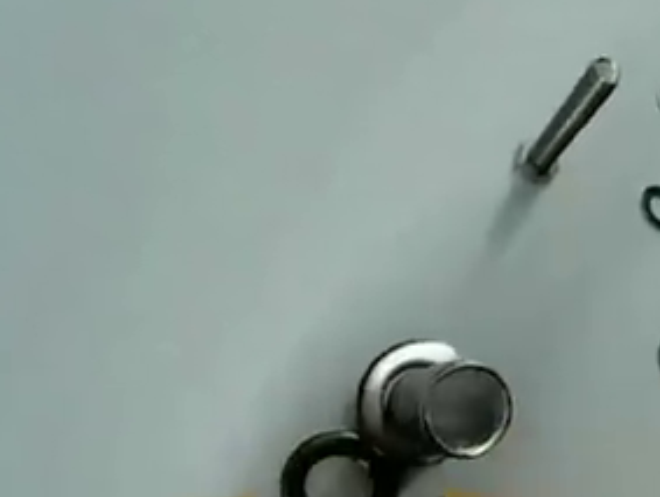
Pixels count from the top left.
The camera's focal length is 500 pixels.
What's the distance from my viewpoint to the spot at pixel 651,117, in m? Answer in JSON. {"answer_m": 0.180}
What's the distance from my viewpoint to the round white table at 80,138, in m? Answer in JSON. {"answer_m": 0.184}
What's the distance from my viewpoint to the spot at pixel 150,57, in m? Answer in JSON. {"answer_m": 0.194}
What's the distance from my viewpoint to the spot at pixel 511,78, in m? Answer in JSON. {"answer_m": 0.185}
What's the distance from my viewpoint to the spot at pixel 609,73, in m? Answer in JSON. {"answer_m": 0.114}
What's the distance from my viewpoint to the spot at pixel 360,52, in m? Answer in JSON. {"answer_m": 0.190}
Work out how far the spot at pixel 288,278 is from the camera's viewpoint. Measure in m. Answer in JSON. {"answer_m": 0.164}
